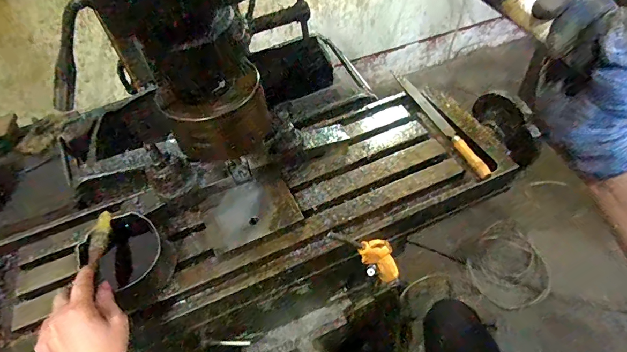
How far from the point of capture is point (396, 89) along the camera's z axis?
2.124m

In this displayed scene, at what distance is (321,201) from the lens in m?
0.574

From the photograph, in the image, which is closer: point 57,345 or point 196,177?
point 57,345

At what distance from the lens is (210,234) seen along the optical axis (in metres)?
0.530

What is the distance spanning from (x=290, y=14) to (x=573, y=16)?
273 mm

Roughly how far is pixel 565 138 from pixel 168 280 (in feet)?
1.558

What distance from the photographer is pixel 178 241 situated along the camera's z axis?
55.4 centimetres

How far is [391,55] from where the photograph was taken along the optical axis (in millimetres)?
2049

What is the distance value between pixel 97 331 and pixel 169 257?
16.6 centimetres

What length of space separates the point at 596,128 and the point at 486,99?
47.3cm

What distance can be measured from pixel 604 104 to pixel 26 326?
2.191 ft

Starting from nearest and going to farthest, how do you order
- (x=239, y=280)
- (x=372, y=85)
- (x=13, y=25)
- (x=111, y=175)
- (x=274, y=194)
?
(x=239, y=280) → (x=274, y=194) → (x=111, y=175) → (x=13, y=25) → (x=372, y=85)

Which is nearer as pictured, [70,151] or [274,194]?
[274,194]

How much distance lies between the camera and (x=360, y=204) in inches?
22.22

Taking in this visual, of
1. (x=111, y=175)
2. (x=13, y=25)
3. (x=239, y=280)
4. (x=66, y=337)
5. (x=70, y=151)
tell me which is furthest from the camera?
(x=13, y=25)

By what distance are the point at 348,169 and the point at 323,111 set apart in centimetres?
12.5

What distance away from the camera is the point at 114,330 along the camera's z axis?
39.0cm

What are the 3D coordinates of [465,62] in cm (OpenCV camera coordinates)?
(81.1, -60.5, 206.6)

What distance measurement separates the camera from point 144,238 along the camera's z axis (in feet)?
1.874

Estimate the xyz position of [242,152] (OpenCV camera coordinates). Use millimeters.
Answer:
(-104, -35, 567)

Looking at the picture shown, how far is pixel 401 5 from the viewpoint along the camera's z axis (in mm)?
1775

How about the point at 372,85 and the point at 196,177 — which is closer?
the point at 196,177

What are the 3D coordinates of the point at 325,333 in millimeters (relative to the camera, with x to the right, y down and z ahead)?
(20, 256, 628)
